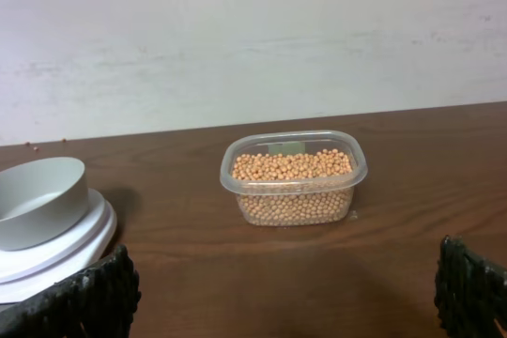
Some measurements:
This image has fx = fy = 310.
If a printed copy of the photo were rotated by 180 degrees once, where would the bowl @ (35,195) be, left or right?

Right

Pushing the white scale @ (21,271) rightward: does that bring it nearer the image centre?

Yes

